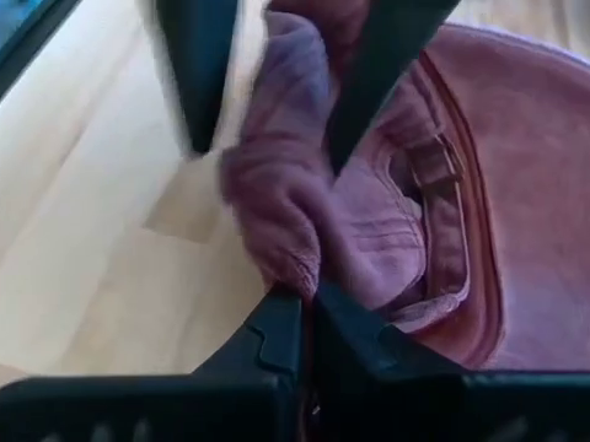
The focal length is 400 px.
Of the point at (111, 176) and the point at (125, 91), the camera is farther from the point at (125, 91).
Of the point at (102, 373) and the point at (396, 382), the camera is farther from the point at (102, 373).
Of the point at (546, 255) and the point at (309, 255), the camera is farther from the point at (546, 255).
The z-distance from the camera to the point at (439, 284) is 14.8cm.
